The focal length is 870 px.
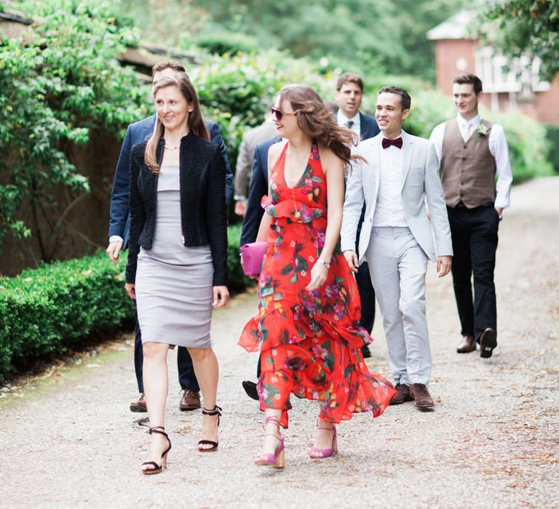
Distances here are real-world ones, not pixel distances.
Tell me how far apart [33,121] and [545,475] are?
6.01 m

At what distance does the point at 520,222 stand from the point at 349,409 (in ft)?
51.7

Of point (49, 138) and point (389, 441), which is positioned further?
point (49, 138)

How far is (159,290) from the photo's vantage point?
15.8 feet

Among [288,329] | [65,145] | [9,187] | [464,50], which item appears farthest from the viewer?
[464,50]

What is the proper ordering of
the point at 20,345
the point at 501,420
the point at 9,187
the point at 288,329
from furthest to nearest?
1. the point at 9,187
2. the point at 20,345
3. the point at 501,420
4. the point at 288,329

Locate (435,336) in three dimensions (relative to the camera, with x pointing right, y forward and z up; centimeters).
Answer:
(155, 867, -81)

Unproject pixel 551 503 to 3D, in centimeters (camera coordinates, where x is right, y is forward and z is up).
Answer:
(126, 405, -116)

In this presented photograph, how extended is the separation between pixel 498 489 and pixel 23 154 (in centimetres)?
624

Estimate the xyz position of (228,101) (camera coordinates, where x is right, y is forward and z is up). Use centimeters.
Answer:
(-72, 1235, 217)

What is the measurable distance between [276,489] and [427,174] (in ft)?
8.48

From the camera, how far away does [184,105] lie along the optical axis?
488cm

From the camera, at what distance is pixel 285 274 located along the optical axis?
471 centimetres

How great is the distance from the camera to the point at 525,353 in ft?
25.0

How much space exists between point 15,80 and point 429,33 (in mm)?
45386

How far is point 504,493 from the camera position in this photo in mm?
4191

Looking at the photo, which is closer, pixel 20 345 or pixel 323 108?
pixel 323 108

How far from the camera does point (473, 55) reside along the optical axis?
52000 millimetres

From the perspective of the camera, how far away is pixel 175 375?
23.9 feet

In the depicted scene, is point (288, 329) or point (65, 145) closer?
point (288, 329)

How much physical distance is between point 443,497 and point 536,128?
38.8 metres

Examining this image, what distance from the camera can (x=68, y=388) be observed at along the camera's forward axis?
6.79 m

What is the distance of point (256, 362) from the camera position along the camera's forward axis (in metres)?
7.71
